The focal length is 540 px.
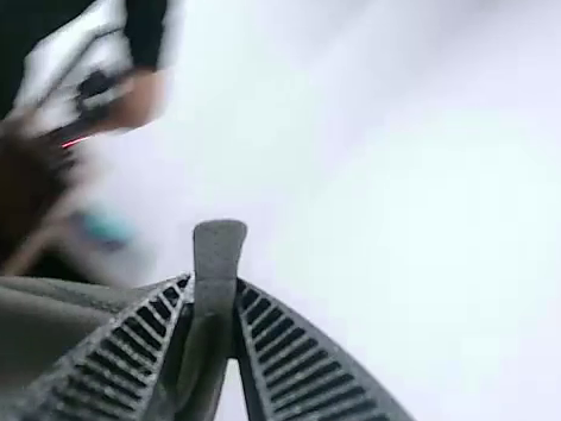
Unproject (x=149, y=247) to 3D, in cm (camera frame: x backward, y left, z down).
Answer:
(-151.7, 37.4, 10.7)

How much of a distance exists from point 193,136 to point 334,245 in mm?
666

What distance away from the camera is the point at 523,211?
0.819 m

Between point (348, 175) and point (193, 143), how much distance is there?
55.7cm

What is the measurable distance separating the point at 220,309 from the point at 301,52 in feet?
5.159

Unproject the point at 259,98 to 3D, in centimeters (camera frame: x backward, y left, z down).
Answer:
(-158.5, 6.1, -33.2)

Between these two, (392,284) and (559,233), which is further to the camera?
(392,284)

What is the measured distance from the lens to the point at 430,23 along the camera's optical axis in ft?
4.468

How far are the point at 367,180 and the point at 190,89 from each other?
0.682 meters

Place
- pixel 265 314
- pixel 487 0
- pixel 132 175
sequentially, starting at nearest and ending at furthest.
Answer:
1. pixel 265 314
2. pixel 487 0
3. pixel 132 175

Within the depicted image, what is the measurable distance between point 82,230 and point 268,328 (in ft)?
4.740

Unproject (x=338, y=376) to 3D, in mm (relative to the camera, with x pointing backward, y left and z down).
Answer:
(-97, -10, 29)

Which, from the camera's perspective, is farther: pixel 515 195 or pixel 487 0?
pixel 487 0

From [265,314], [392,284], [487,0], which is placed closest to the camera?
[265,314]

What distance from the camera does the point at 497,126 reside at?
3.188 ft

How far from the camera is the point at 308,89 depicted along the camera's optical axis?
1602 millimetres

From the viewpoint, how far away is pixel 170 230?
1525mm

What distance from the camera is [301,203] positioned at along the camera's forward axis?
1.238 meters

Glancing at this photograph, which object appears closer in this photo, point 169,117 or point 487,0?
point 487,0

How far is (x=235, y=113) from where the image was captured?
1.570 metres

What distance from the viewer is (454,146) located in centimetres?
101.0

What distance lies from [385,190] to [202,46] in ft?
2.605

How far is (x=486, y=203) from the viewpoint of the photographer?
0.873 m
